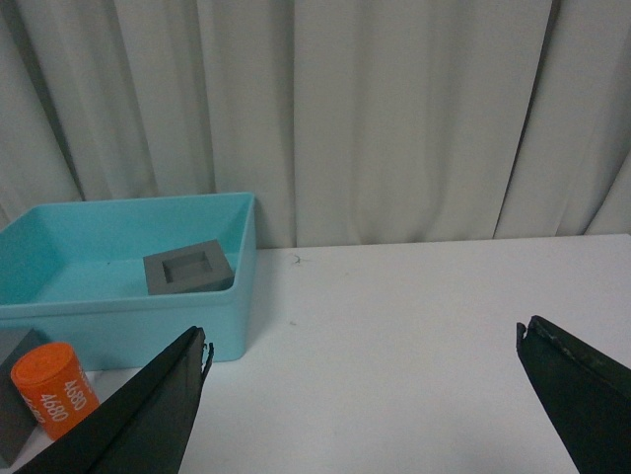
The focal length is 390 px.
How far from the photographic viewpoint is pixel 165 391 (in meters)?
0.08

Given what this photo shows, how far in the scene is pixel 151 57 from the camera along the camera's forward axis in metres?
0.46

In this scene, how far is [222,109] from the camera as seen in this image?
49.7cm

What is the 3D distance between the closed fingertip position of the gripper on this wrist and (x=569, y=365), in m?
0.05

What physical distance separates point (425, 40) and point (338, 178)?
203 millimetres

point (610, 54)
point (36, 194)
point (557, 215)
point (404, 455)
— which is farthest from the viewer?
point (557, 215)

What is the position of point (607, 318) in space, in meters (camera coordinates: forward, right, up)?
(0.479, 0.359, -0.094)

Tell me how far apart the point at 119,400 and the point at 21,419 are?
0.38 meters

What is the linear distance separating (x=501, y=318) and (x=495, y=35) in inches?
13.35

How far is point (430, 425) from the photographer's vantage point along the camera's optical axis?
0.36 meters

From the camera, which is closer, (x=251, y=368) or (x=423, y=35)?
(x=251, y=368)

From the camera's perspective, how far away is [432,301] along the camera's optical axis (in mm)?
513

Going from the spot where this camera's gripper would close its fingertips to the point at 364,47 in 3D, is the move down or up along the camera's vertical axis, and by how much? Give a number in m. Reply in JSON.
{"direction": "up", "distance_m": 0.255}

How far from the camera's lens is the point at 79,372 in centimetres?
34.2

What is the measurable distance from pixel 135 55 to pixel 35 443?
418 mm

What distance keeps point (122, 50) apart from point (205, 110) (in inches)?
4.54

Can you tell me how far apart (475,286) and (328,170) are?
0.26 m

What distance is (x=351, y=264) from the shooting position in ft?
1.93

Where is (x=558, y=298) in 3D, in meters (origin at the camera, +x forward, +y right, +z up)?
(0.511, 0.318, -0.075)

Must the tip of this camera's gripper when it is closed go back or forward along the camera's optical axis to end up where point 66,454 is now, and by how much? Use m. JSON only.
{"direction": "back", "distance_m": 0.039}

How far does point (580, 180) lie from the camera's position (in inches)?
22.86

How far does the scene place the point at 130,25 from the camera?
440 millimetres

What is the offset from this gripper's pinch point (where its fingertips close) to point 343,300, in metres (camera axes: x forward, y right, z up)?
(0.416, 0.028, -0.055)

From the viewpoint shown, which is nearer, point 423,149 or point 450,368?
point 450,368

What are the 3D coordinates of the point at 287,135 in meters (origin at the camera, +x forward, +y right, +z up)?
(0.530, -0.039, 0.143)

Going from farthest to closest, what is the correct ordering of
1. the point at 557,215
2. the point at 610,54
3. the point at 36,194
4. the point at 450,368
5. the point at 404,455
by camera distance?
the point at 557,215 → the point at 36,194 → the point at 610,54 → the point at 450,368 → the point at 404,455

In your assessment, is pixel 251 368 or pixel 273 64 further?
pixel 273 64
